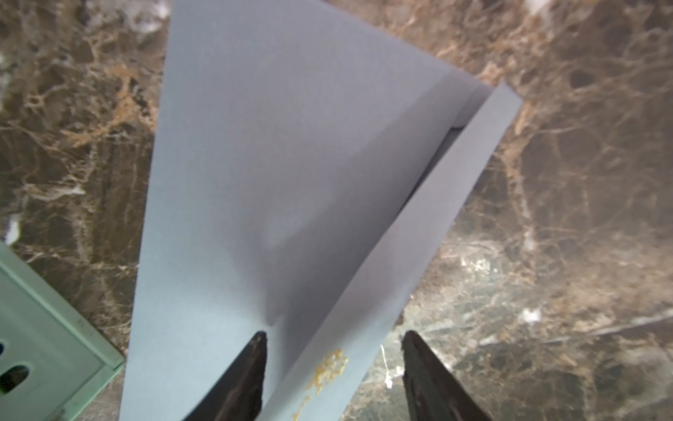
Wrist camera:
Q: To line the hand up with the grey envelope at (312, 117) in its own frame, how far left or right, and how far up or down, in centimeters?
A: Move 0.8 centimeters to the left and 7.9 centimeters up.
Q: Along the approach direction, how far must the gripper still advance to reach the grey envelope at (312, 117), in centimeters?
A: 2.0 centimeters or so.
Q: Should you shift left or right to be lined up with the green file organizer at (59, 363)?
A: Left, that's it.
